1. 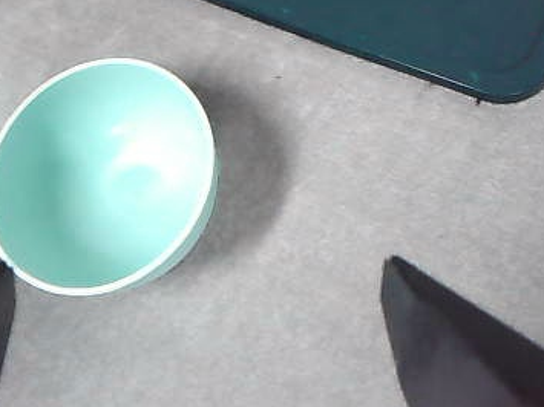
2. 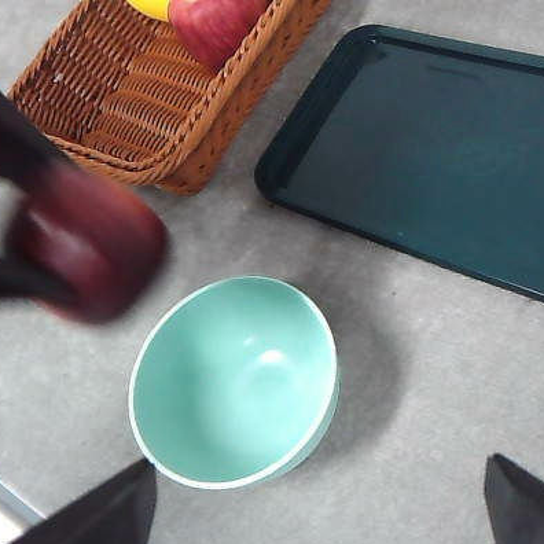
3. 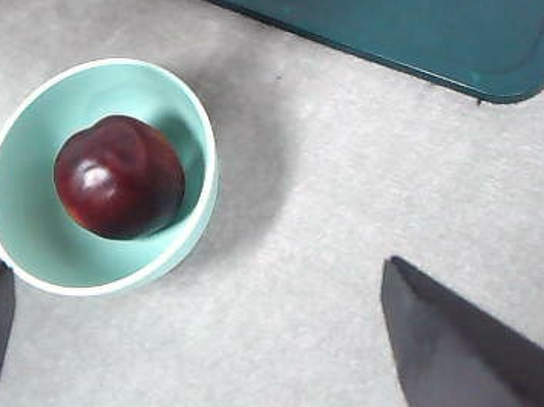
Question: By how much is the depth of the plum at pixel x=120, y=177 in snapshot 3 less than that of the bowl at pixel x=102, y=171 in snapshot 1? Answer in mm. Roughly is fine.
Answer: 64

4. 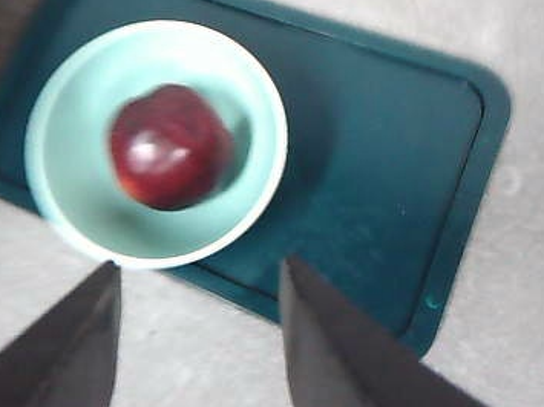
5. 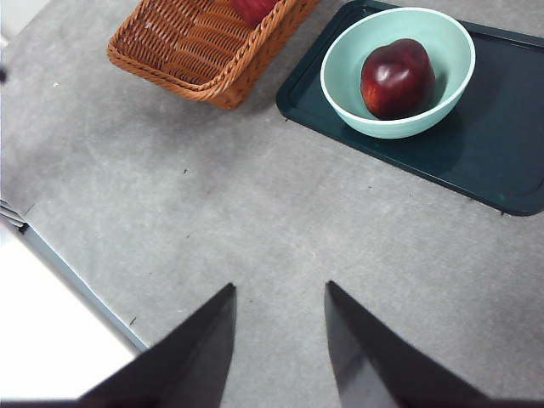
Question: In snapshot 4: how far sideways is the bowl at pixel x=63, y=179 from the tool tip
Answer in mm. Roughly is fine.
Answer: left 65

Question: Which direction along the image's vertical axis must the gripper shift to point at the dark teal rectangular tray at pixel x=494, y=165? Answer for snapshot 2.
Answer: up

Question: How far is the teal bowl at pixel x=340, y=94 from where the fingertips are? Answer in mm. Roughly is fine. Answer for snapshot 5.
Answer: 261

